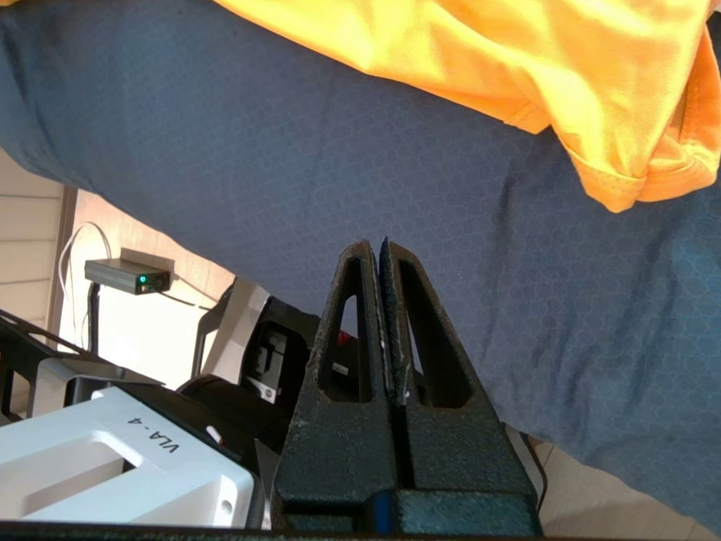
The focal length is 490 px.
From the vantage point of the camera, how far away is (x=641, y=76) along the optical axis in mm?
167

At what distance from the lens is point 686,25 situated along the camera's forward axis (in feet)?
0.539

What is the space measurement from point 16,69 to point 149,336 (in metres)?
0.934

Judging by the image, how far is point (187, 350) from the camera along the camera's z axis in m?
1.177

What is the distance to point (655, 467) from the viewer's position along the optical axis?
0.761ft

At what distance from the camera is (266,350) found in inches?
30.37

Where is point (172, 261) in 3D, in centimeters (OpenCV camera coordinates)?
(-47.1, -2.1, 118.1)

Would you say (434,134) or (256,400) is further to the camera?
(256,400)

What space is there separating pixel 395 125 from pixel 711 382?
18.0cm

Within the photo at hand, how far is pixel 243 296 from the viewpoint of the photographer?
0.744 metres

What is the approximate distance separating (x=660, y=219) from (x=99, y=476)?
442 mm

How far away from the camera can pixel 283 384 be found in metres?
0.772

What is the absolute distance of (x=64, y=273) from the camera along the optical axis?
1.407 meters

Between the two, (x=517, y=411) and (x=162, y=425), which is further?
(x=162, y=425)

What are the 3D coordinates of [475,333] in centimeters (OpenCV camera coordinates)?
(5.8, 3.2, 25.2)

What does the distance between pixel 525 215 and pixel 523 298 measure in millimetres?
40

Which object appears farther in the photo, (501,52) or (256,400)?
(256,400)

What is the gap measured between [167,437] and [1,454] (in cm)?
11.9

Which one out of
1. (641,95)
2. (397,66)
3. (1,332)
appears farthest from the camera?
(1,332)

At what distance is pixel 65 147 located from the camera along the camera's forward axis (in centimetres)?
42.0

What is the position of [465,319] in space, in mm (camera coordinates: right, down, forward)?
(53, 25, 252)

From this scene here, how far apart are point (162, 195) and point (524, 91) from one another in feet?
0.926

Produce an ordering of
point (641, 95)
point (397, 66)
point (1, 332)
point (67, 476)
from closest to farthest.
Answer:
1. point (641, 95)
2. point (397, 66)
3. point (67, 476)
4. point (1, 332)
